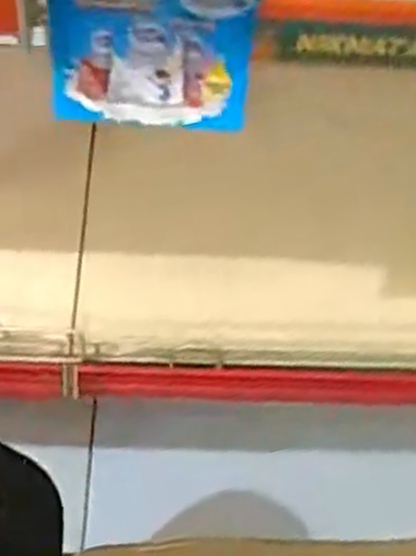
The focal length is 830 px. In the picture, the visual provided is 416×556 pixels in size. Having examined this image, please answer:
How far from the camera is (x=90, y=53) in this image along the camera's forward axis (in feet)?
1.329

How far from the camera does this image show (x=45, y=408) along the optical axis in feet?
2.990

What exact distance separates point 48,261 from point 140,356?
116 millimetres

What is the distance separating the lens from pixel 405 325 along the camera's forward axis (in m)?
0.686

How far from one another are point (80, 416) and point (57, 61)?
58.1 cm

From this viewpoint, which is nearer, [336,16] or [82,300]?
[336,16]

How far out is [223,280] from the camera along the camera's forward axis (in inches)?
27.69

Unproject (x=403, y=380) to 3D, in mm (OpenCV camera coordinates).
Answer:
(161, 84, 689)

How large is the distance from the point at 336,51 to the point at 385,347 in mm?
322

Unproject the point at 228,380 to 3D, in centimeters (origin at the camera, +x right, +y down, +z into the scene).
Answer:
(1.6, 8.3, 68.0)

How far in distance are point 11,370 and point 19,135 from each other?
0.791ft

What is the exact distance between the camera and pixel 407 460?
96.0 centimetres

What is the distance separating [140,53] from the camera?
1.333ft

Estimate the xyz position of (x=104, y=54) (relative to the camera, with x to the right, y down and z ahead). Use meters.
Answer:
(-0.052, -0.112, 0.406)

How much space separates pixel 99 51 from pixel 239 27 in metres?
0.071

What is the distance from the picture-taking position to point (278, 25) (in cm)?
39.7

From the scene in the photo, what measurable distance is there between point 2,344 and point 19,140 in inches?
8.78

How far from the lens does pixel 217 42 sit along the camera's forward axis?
1.319 feet

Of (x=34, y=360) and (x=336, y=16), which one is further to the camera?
(x=34, y=360)

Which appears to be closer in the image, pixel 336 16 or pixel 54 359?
pixel 336 16

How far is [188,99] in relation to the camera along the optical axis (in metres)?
0.423
